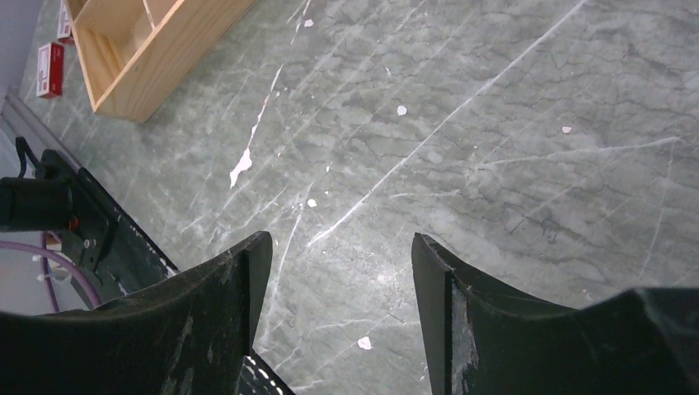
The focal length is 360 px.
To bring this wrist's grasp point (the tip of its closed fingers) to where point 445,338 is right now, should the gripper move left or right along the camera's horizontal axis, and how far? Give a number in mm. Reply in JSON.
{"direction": "right", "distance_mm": 29}

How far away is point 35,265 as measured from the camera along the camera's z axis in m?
0.487

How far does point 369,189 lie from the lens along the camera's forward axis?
248 mm

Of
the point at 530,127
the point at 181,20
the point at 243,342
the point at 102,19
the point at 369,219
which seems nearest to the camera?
the point at 243,342

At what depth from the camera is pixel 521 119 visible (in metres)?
0.203

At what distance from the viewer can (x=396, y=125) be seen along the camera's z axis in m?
0.240

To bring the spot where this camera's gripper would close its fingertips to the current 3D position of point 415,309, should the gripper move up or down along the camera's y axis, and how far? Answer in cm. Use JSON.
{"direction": "down", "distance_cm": 5.4}

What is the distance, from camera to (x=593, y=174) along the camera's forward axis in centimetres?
18.4

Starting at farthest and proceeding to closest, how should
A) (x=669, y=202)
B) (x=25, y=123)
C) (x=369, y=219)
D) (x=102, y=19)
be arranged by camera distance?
(x=25, y=123)
(x=102, y=19)
(x=369, y=219)
(x=669, y=202)

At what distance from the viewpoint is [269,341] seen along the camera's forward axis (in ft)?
0.936

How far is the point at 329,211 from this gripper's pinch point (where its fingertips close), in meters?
0.115

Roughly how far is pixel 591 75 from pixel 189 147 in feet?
1.071

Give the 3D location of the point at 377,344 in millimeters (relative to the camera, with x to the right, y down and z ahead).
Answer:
(14, 100, 240)

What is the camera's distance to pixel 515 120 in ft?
0.670

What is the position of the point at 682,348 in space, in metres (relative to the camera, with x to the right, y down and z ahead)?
(0.029, 0.014, 0.032)

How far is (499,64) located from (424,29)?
5.7 centimetres

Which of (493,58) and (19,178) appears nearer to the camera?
(493,58)

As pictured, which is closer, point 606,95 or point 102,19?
point 606,95

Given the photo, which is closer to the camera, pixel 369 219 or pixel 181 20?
pixel 369 219

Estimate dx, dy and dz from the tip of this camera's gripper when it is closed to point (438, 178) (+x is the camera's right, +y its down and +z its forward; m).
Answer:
(0.058, -0.029, 0.075)

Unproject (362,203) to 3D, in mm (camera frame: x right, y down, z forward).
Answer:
(4, 5, 250)

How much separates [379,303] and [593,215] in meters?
0.136

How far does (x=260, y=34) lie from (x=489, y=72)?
19.9 centimetres

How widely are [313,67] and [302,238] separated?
13.3cm

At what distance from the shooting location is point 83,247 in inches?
16.32

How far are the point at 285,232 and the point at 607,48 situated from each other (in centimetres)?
23.5

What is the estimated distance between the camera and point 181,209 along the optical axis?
0.348 metres
